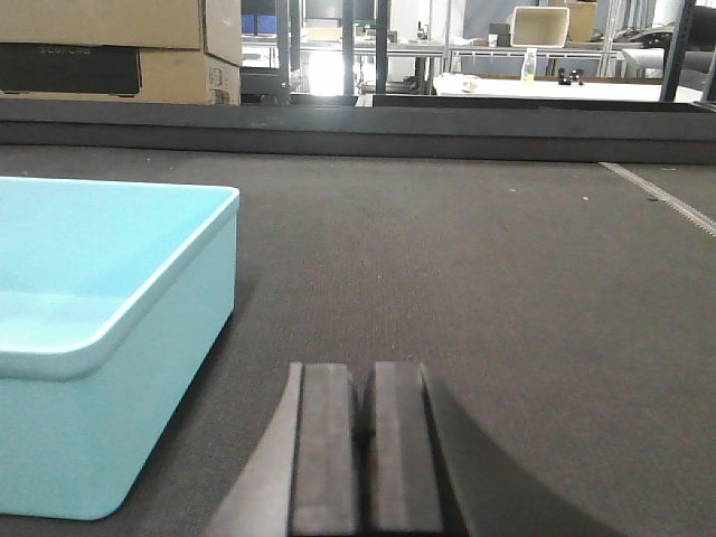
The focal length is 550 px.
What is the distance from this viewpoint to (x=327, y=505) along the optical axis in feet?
0.241

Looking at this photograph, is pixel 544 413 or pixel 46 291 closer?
pixel 544 413

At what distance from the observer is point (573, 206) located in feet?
2.362

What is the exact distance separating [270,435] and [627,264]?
21.23 inches

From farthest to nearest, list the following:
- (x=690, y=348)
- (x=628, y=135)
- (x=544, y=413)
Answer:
1. (x=628, y=135)
2. (x=690, y=348)
3. (x=544, y=413)

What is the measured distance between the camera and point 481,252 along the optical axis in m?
0.573

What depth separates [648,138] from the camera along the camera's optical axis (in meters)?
0.907

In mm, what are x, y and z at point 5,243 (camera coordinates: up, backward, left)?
(6, -454, 287)

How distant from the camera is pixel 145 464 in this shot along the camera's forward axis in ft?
0.974

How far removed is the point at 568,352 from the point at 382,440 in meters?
0.352

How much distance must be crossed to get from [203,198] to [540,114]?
0.668 m

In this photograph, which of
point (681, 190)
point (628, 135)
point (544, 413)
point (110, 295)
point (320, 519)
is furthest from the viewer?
point (628, 135)

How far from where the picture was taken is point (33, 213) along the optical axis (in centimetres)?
44.3

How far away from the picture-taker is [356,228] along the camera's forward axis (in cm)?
63.3

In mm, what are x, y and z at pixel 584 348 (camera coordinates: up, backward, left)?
(-72, -409, -167)

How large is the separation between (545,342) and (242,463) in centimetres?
23.7

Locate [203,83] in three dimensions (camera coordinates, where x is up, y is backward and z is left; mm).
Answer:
(287, -949, 263)

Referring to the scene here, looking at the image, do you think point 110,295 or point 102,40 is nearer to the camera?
point 110,295

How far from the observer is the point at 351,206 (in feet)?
2.324

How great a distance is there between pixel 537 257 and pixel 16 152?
853 mm

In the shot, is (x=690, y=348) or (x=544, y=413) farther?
(x=690, y=348)

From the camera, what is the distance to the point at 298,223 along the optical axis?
0.645m

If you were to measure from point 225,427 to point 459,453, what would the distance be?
0.271 m
